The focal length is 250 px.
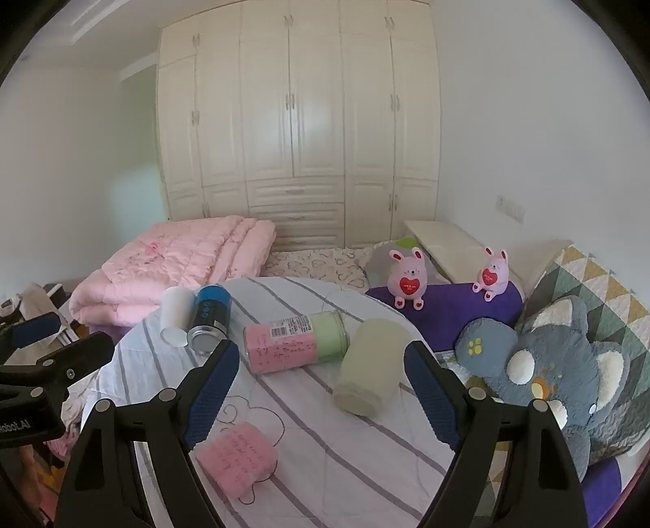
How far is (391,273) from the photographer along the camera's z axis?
68.9cm

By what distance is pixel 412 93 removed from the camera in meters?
1.44

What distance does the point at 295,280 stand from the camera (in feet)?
1.73

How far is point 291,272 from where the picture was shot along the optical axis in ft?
4.70

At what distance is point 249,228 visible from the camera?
1470 millimetres

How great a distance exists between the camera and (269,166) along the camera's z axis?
1772mm

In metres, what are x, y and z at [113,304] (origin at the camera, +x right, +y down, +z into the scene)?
(-0.915, 0.117, 0.823)

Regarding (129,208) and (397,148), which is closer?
(397,148)

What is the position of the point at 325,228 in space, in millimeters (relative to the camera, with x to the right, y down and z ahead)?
(39, -412, 2025)

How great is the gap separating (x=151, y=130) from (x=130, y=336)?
3.33 m

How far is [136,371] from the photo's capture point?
298mm

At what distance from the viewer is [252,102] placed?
1.50 meters

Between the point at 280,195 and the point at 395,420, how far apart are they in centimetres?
187.9

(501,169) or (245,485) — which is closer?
(245,485)

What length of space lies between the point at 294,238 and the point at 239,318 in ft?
5.56

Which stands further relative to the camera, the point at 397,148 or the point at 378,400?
the point at 397,148

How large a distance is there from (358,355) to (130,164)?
10.613 feet

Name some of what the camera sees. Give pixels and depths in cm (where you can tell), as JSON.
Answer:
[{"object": "grey plush", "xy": [569, 366]}, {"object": "pale green cup", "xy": [372, 366], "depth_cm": 25.2}]
